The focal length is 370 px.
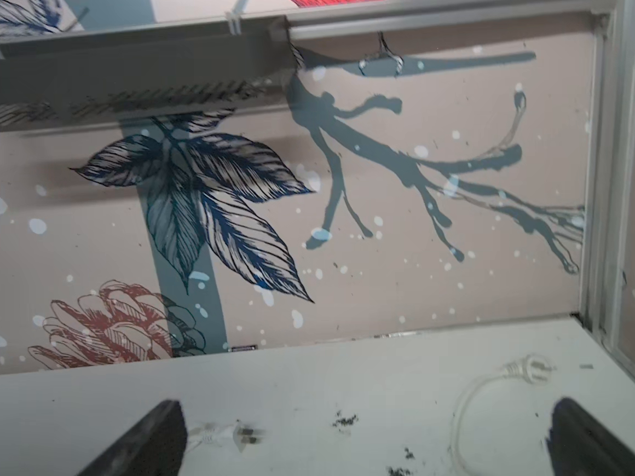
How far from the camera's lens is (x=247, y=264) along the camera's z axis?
1.915 ft

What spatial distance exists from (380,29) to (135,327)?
0.545 m

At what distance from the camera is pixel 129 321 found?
62.8 centimetres

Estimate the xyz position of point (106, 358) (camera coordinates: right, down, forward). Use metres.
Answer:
(-0.324, 0.173, 0.648)

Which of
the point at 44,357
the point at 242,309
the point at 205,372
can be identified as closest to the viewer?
the point at 205,372

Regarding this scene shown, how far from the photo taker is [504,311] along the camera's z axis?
1.827ft

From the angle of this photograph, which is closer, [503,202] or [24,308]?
[503,202]

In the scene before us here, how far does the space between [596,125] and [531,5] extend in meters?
0.179

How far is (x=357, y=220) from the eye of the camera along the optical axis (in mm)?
543

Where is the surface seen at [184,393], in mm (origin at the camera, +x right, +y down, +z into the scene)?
(-167, 185, 525)

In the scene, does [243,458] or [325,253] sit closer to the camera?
[243,458]

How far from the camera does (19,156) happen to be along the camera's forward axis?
0.564m

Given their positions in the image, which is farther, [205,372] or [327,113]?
[205,372]

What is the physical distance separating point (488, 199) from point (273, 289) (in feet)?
1.134

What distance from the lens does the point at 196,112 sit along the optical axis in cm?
52.1

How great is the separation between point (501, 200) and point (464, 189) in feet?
0.185

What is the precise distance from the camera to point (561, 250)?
514mm

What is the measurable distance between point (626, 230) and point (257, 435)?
523 millimetres

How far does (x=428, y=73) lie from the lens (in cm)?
46.3

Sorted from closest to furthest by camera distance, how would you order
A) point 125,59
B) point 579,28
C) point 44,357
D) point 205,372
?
point 125,59
point 579,28
point 205,372
point 44,357

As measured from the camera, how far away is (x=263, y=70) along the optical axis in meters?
0.339

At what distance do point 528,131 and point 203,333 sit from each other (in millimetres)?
561

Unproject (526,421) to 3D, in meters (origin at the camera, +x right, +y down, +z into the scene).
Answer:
(0.222, 0.180, 0.378)
